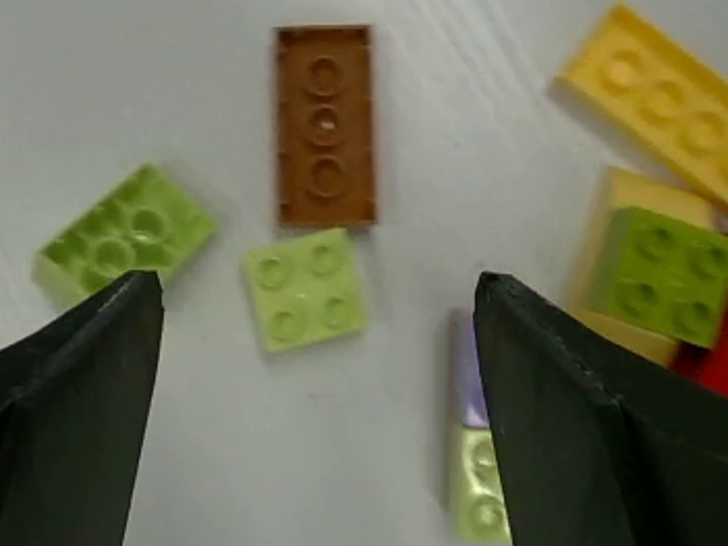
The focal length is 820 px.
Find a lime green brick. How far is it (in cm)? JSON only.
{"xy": [148, 225], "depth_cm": 25.2}
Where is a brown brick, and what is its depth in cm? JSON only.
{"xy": [324, 63], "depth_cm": 26.3}
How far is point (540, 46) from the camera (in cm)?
26.9
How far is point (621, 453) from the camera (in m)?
0.075
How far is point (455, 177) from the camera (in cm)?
26.5
